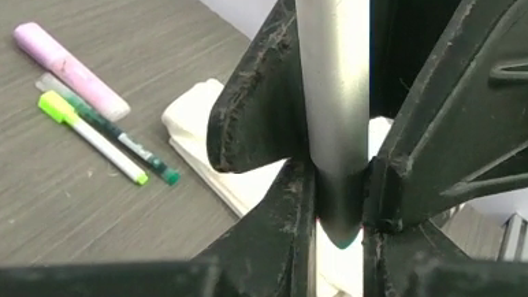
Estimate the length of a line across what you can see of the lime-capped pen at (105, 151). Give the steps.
Real size ≈ 10.7 cm
Edge pixels: (42, 94), (141, 184)
Apparent size = √((141 − 42)² + (184 − 94)²) = 134 px
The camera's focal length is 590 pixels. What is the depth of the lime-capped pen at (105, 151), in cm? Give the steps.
Depth = focal length × real size / apparent size = 590 × 10.7 / 134 = 47.1 cm
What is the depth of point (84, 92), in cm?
48.7
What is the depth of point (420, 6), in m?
0.166
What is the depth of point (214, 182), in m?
0.490
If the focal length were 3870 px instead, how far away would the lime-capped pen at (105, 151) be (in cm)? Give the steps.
Depth = focal length × real size / apparent size = 3870 × 10.7 / 134 = 309.0 cm
